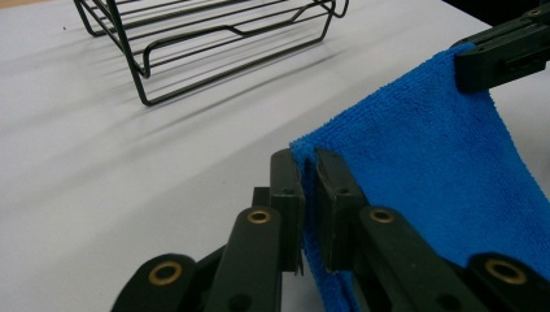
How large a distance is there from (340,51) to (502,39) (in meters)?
0.169

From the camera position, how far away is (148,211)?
16.4 cm

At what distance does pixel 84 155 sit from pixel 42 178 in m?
0.025

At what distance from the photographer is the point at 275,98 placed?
9.38 inches

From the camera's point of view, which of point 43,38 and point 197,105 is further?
point 43,38

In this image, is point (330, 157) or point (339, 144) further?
point (339, 144)

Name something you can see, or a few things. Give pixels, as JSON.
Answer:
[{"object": "cloth", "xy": [440, 169]}]

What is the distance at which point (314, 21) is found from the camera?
32.7cm

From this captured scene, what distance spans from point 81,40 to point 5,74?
62mm

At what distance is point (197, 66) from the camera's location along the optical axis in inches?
9.78

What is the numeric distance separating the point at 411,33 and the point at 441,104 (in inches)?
10.38

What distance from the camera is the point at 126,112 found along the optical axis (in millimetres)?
206

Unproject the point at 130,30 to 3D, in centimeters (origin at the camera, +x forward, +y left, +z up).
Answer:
(26.5, 13.7, 11.9)

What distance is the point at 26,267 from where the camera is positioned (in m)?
0.138

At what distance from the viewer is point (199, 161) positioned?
0.622 ft

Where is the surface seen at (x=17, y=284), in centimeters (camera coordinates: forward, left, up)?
(13.4, 12.3, -6.1)

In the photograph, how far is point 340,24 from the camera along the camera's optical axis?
13.12 inches

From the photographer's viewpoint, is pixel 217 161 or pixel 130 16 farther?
pixel 130 16
